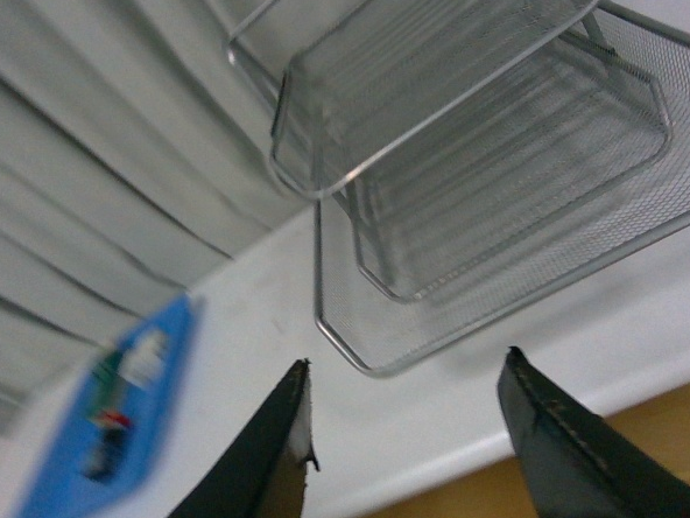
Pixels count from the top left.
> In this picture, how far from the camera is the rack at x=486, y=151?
~525 millimeters.
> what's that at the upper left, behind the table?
a pale grey curtain
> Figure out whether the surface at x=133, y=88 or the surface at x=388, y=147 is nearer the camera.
The surface at x=388, y=147.
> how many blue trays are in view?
There is one blue tray.
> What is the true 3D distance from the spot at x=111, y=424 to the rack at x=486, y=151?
~620 millimeters.
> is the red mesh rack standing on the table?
The mesh rack on the table is silver-grey, not red.
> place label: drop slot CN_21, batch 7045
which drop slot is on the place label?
The drop slot is CN_21.
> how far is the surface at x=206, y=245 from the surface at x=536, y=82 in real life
~531 millimeters.
